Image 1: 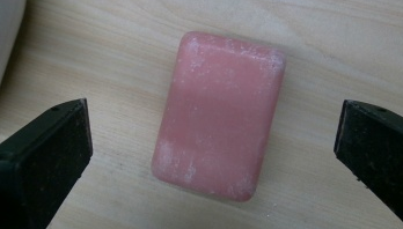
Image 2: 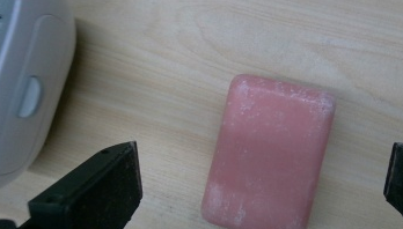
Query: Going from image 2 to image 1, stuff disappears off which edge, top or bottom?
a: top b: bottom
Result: a
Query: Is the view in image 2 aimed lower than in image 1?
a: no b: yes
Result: a
